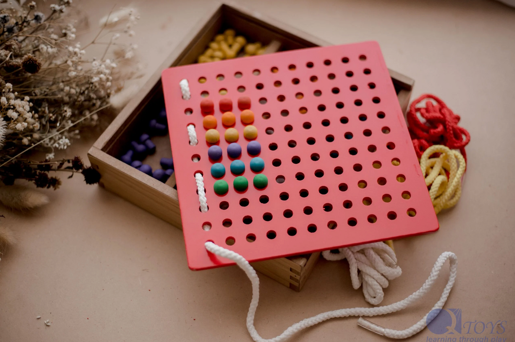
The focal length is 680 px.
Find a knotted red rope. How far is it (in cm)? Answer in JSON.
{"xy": [436, 126], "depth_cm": 63.6}
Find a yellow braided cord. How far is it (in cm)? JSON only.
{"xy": [438, 177], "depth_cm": 60.8}
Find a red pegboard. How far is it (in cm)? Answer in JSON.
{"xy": [335, 146], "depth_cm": 58.4}
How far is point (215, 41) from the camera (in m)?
0.687
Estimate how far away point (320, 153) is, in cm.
58.1
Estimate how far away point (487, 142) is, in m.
0.664
